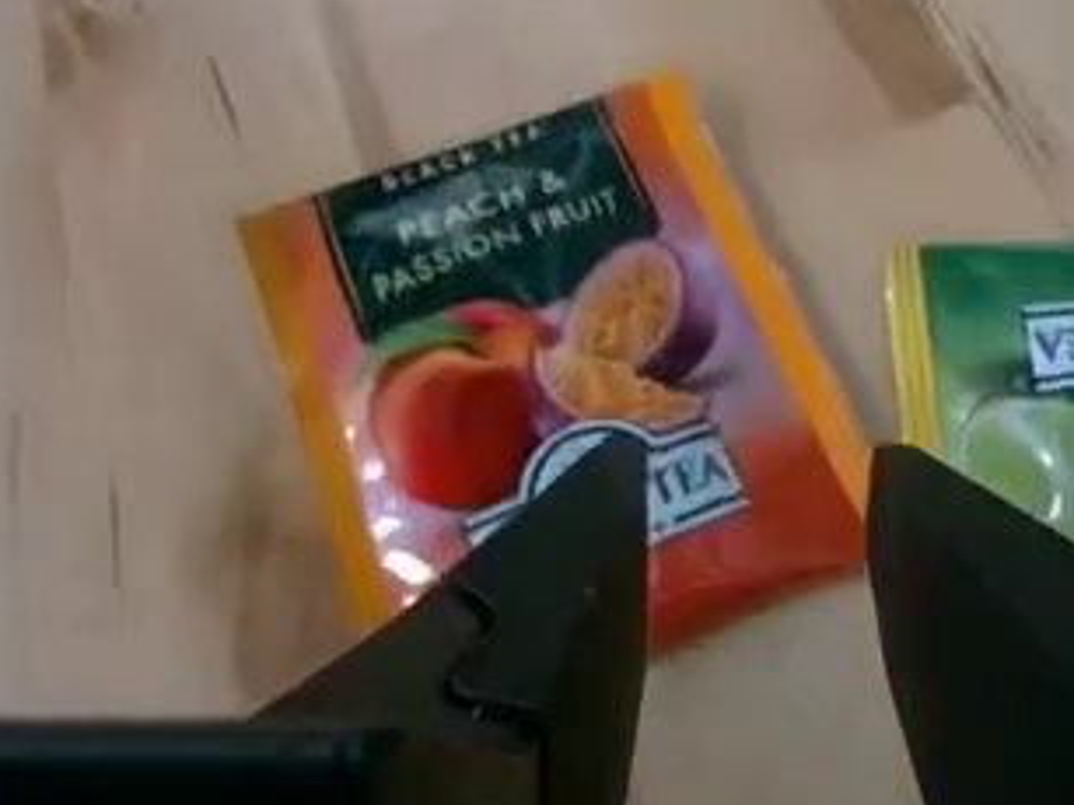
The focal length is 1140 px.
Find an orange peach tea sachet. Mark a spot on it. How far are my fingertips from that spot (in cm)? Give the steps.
Where the fingertips would meet: at (781, 502), depth ~ 11.0 cm
Orange peach tea sachet: at (523, 292), depth ~ 15.0 cm
Forward = object depth - fingertip depth = 15.0 - 11.0 = 4.0 cm
Right of the fingertips ~ -3.0 cm
Down from the fingertips ~ -2.1 cm
Straight-line distance = sqrt(forward**2 + right**2 + down**2) = sqrt(4.0**2 + (-3.0)**2 + (-2.1)**2) = 5.4 cm
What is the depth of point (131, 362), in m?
0.155
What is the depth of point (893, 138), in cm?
16.3
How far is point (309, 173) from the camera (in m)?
0.168
